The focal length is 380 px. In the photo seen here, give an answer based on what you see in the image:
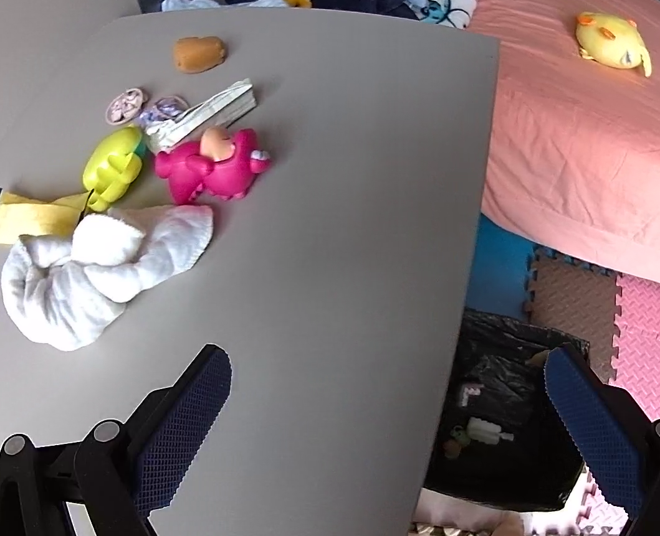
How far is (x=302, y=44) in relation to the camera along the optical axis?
0.292 meters

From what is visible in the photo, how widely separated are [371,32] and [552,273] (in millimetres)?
896

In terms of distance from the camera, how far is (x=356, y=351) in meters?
0.181

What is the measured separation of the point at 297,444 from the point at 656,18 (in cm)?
170.1

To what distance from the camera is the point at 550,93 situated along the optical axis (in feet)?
2.054

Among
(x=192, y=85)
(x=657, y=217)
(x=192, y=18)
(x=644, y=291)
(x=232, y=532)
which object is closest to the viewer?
(x=232, y=532)

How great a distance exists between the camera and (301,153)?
0.773 feet

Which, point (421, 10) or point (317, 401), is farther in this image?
point (421, 10)

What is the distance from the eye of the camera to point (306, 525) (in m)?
0.148

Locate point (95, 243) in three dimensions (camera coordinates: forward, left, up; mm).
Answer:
(174, 124, 11)

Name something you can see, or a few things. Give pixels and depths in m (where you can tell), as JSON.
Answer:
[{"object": "yellow plush", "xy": [612, 40], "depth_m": 0.600}, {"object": "grey desk", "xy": [295, 289], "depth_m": 0.197}, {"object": "yellow paper scrap", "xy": [35, 221]}, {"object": "pink toy", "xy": [210, 164], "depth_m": 0.197}, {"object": "crumpled white cloth", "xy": [96, 277], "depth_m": 0.171}, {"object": "small booklet", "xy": [207, 112], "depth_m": 0.218}]

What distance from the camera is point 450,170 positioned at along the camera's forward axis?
0.221m

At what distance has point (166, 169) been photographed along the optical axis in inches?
8.10

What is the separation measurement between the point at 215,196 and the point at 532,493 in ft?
2.586

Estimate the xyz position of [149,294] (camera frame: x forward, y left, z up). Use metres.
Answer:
(0.203, 0.104, -0.016)

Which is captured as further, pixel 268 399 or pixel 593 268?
pixel 593 268

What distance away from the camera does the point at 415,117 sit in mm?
242

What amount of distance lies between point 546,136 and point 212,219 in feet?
2.283
